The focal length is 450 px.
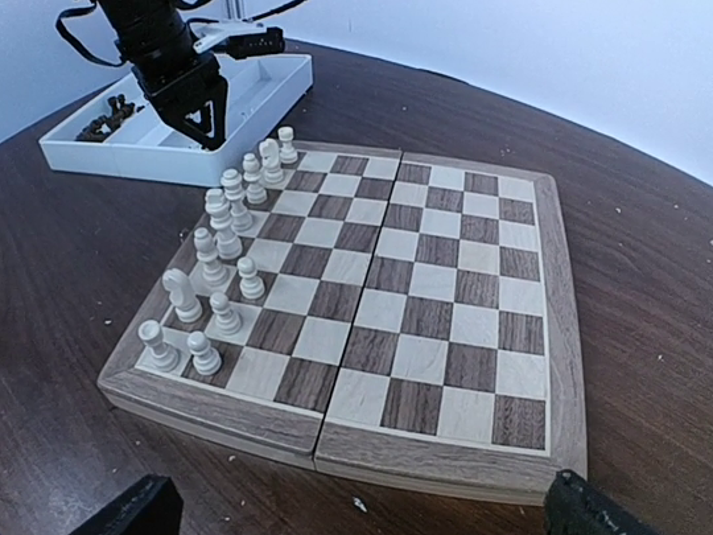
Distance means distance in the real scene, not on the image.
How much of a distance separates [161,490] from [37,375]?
0.260 metres

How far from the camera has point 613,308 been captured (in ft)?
0.997

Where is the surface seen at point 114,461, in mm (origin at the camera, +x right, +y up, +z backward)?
(-146, -117, -225)

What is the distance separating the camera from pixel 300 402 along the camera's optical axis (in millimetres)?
232

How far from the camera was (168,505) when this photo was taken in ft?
0.289

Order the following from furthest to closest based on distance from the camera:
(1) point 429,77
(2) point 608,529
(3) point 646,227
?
(1) point 429,77, (3) point 646,227, (2) point 608,529

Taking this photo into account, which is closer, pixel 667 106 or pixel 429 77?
pixel 667 106

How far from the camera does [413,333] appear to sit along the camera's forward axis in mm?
264

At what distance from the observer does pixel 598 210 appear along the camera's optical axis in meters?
0.388

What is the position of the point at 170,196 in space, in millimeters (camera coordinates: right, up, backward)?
(-181, 70, -409)

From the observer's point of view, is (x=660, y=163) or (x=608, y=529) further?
(x=660, y=163)

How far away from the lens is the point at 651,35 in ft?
1.341

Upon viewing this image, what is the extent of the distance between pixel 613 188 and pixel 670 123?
166mm

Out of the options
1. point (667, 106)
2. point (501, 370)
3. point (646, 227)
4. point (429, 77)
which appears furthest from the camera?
point (429, 77)

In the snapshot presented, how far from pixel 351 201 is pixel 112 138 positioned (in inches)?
12.26

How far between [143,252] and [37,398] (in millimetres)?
152

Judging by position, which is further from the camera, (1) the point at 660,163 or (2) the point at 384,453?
(1) the point at 660,163

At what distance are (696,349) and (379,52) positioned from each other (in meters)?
0.631

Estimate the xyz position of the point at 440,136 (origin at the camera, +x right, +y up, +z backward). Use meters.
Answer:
(0.093, 0.145, -0.479)

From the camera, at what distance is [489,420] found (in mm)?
222

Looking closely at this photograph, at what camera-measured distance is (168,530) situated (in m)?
0.086

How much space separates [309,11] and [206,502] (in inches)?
30.96

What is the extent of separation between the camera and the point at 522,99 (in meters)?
0.579
